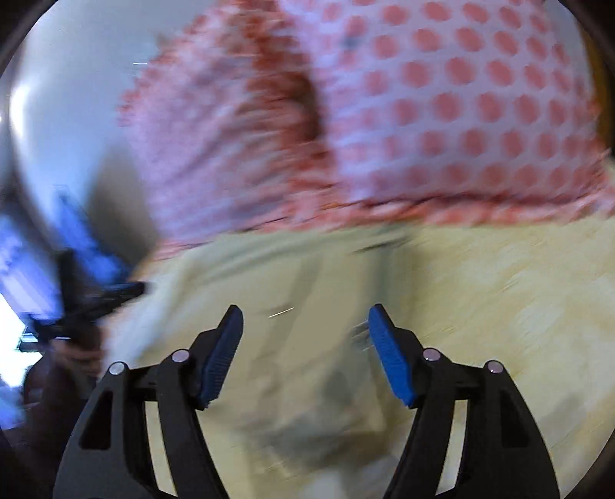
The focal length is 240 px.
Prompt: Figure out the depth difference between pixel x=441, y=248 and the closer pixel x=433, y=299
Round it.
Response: 1 inch.

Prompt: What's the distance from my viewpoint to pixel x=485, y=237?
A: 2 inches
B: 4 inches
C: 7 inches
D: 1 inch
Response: C

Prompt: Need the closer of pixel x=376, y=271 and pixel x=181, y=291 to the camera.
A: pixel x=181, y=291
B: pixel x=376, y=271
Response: B

